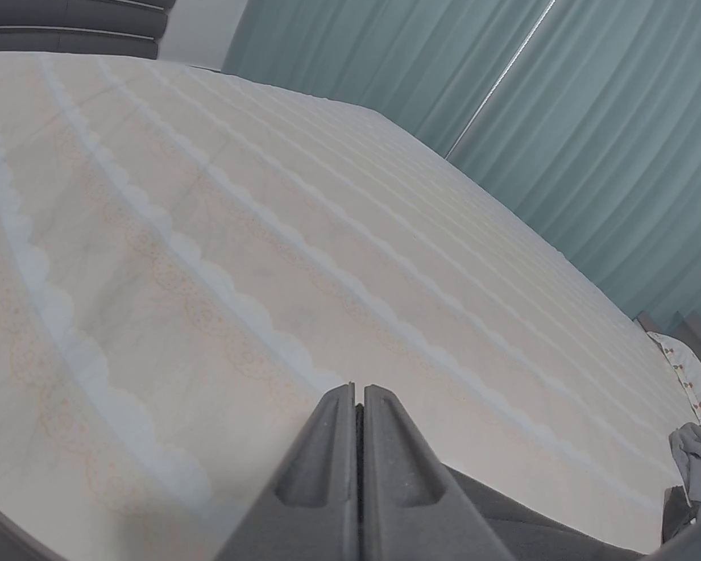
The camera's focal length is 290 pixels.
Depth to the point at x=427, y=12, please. about 1009 millimetres
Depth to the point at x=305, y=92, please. about 1453 millimetres
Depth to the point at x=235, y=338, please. about 138 millimetres
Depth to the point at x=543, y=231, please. about 1210 millimetres
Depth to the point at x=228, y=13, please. about 1329 millimetres
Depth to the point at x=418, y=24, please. about 1055 millimetres
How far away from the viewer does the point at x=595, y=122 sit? about 906 millimetres
